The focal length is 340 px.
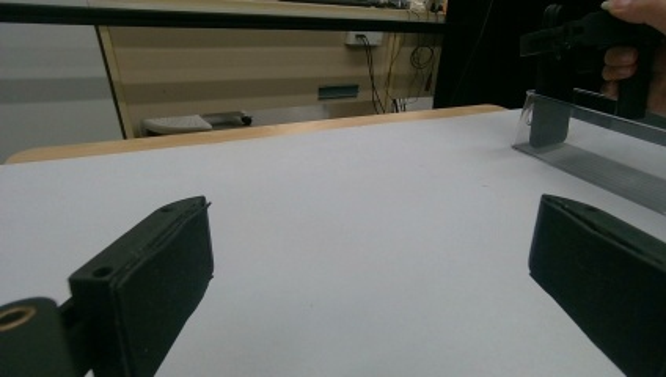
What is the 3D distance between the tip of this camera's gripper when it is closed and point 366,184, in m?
0.221

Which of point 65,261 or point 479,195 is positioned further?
point 479,195

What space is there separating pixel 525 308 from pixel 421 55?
5.596ft

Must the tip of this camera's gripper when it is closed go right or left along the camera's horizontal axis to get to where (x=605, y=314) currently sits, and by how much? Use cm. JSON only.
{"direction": "right", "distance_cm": 4.7}

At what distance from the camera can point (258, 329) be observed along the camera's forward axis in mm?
181

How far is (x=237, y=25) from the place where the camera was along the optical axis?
3.305 ft

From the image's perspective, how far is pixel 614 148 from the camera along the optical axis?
34.7cm

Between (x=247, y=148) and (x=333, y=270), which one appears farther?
(x=247, y=148)

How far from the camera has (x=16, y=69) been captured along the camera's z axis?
3.421 ft

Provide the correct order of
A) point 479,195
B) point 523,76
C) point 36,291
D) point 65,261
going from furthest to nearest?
1. point 523,76
2. point 479,195
3. point 65,261
4. point 36,291

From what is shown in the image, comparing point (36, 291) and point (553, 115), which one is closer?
point (36, 291)

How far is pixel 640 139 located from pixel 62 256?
49.5 cm

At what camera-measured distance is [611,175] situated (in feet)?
1.159

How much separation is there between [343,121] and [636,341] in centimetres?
50.4

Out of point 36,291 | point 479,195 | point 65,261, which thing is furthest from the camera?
point 479,195

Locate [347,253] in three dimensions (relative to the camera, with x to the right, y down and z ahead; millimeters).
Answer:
(11, 46, 240)

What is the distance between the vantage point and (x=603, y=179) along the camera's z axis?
35.9cm

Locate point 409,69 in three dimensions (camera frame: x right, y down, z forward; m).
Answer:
(0.388, -0.598, 1.717)

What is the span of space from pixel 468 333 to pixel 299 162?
0.237 metres

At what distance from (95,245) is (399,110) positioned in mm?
1725

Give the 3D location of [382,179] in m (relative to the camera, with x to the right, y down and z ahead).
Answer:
(0.050, -0.008, 0.343)

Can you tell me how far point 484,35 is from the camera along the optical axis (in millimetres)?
1312

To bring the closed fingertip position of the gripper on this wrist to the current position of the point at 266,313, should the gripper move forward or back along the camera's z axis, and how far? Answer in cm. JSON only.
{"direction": "forward", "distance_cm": 7.7}

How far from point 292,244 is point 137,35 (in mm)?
1251

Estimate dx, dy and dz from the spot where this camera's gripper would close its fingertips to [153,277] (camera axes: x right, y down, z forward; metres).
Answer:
(-0.045, 0.010, -0.048)

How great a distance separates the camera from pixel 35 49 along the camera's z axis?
1041 mm

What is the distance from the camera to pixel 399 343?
0.587 ft
